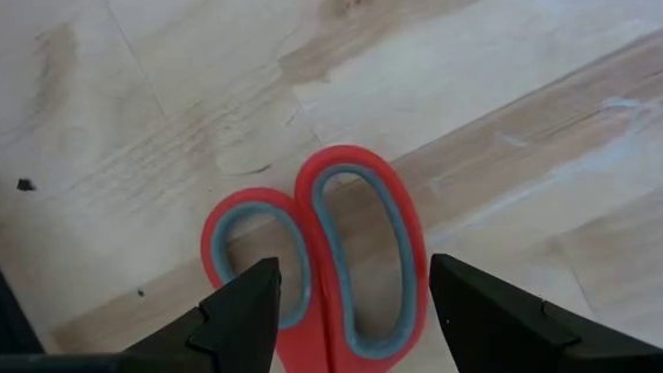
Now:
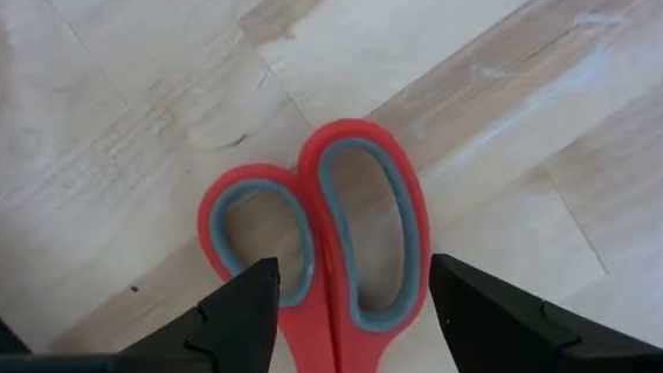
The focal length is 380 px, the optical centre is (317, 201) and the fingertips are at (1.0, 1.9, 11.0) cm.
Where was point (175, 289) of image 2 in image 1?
[179, 298]
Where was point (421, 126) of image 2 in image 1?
[440, 182]
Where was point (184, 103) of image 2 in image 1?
[218, 127]
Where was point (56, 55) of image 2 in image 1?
[113, 68]
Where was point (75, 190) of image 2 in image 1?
[106, 190]
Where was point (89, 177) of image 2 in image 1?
[121, 180]
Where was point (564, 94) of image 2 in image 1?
[587, 171]
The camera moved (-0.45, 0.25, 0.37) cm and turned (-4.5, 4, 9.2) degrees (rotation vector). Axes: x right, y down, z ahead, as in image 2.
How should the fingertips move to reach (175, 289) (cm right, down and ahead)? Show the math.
In image 1: (179, 298)
Lens distortion: small
Without the rotation = (179, 298) rotated by (4.5, -4, -9.2) degrees = (167, 292)
Shift in x = 167 - 175 = -8 px, too small to triangulate
Depth by eye ≈ 13.2 cm
Right of the camera = (x - centre x) × depth / focal length = (175 - 317) × 13.2 / 380 = -4.9 cm
Down from the camera = (y - centre y) × depth / focal length = (289 - 201) × 13.2 / 380 = 3.1 cm
From the fingertips = (right, down, depth) - fingertips = (-4.9, 3.1, 13.2) - (1.0, 1.9, 11.0) = (-5.9, 1.2, 2.2) cm
Is that point where the fingertips would close? no
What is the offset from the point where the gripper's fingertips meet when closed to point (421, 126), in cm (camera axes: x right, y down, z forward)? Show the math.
In image 1: (440, 182)
Lens distortion: small
Without the rotation = (440, 182) rotated by (4.5, -4, -9.2) degrees = (405, 136)
Shift in x = 405 - 421 = -16 px
Pixels from centre = 405 - 317 = 88 px
Depth = (focal length × move right - pixels from centre × move ahead) / shift = (380 × (-0.45) - 88 × 0.37) / (-16) = (-171 - 32.56) / (-16) = -203.56 / (-16) = 12.7 cm
Right of the camera = (x - centre x) × depth / focal length = (421 - 317) × 12.7 / 380 = 3.5 cm
Down from the camera = (y - centre y) × depth / focal length = (126 - 201) × 12.7 / 380 = -2.5 cm
From the fingertips = (right, down, depth) - fingertips = (3.5, -2.5, 12.7) - (1.0, 1.9, 11.0) = (2.5, -4.4, 1.7) cm
Is that point where the fingertips would close? no
